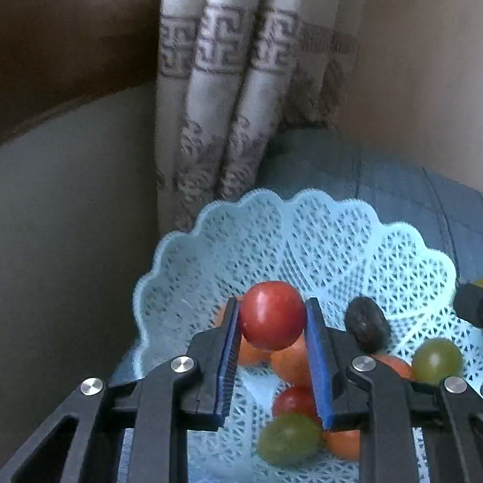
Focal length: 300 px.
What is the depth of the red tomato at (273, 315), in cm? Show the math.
Physical size ≈ 2.7 cm
Edge pixels: (267, 281), (279, 349)
Apparent size = √((279 - 267)² + (349 - 281)²) = 69 px
Distance from the camera = focal length × physical size / apparent size = 300 × 2.7 / 69 = 11.7 cm
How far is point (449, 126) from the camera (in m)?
0.938
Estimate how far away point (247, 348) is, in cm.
15.8
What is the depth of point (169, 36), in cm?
17.4
